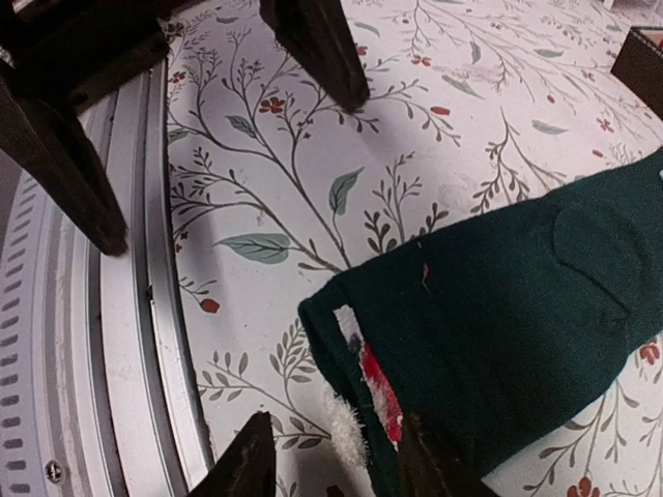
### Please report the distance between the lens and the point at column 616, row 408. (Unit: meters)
0.101 meters

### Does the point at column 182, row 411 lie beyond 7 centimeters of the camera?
yes

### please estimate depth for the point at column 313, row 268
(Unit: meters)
0.141 meters

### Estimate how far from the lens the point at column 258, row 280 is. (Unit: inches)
5.5 inches

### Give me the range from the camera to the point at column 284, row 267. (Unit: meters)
0.142 meters

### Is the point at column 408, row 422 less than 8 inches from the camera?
yes

